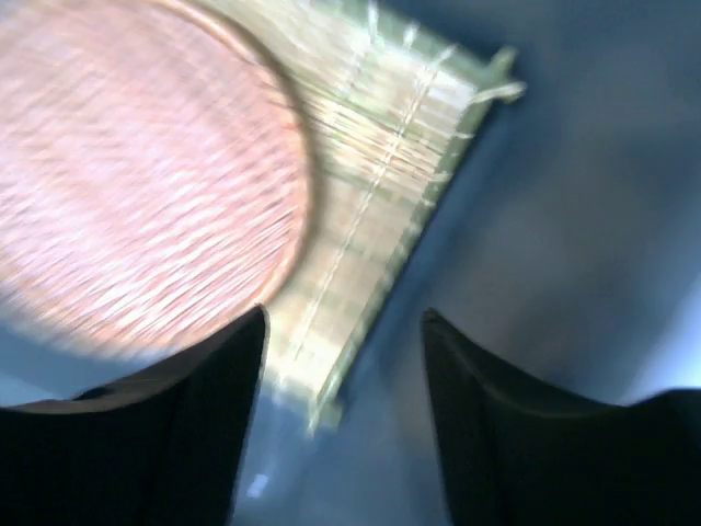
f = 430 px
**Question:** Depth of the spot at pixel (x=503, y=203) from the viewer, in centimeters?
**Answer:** 23.2

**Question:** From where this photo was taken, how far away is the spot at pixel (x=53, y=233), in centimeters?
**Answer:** 22.6

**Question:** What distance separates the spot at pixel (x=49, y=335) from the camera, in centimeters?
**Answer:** 25.5

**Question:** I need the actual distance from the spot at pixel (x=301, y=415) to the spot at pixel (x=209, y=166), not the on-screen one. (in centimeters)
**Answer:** 16.3

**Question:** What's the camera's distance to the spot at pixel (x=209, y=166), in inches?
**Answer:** 8.6

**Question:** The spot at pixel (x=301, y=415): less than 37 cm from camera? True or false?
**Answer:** True

